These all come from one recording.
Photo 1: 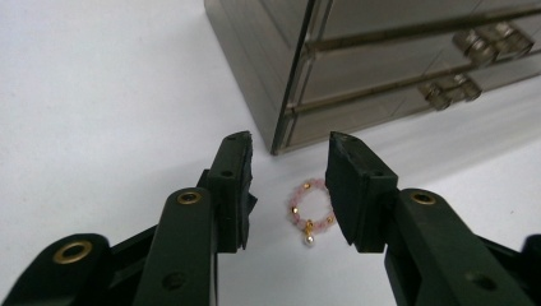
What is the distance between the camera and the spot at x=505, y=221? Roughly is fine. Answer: About 0.15 meters
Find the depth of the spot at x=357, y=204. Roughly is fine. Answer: About 0.08 meters
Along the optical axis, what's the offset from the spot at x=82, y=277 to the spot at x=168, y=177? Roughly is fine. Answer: About 0.09 meters
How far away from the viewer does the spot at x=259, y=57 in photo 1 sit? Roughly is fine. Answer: About 0.13 meters
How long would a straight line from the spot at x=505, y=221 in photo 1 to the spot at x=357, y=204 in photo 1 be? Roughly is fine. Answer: About 0.13 meters
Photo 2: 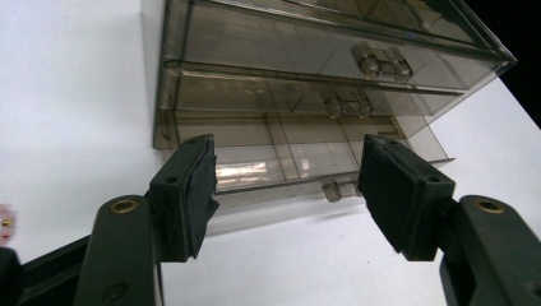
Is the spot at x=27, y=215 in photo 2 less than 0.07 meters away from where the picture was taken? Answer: No
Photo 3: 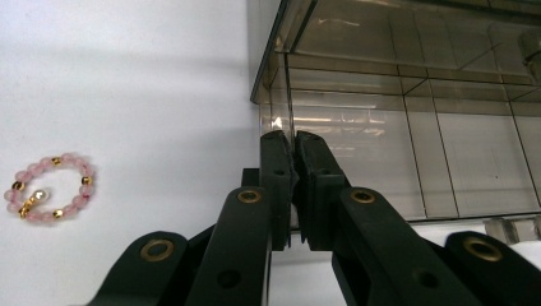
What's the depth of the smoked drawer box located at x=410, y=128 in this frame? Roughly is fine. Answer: About 0.15 meters
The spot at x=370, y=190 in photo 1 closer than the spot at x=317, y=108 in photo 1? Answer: Yes
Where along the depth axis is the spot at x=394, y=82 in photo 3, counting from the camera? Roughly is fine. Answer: About 0.15 meters
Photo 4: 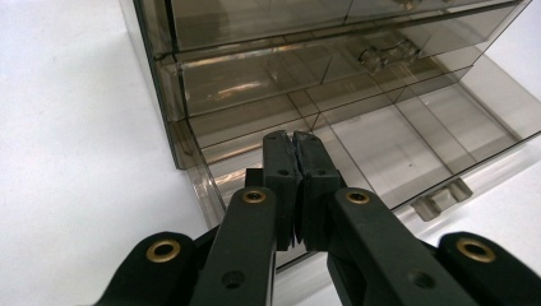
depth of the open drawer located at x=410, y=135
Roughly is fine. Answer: About 0.19 meters
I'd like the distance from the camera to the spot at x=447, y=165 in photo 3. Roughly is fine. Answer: About 0.14 meters
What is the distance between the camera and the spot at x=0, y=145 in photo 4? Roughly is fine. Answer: About 0.14 meters
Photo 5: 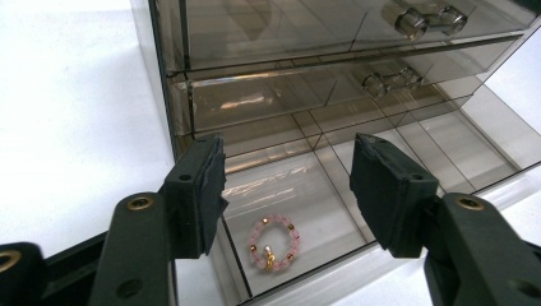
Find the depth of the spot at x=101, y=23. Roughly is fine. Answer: About 0.22 meters
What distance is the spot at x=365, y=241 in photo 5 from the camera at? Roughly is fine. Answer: About 0.15 meters
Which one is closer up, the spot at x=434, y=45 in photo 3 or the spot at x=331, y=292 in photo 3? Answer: The spot at x=434, y=45 in photo 3
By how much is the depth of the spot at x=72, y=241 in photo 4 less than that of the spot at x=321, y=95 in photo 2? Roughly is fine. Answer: 0.05 meters
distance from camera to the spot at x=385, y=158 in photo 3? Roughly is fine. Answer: About 0.14 meters
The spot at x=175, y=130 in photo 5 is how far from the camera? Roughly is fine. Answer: About 0.12 meters
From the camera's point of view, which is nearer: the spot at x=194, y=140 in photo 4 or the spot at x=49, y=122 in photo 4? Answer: The spot at x=194, y=140 in photo 4
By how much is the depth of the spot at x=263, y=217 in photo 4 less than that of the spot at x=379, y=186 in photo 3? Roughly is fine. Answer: 0.07 meters
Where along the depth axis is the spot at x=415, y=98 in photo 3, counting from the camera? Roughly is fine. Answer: About 0.15 meters
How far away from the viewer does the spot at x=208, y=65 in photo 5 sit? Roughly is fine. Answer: About 0.10 meters
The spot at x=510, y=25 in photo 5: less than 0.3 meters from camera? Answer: Yes
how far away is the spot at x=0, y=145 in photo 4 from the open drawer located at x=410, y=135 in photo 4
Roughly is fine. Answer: About 0.24 meters
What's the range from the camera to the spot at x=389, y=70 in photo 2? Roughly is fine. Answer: About 0.15 meters
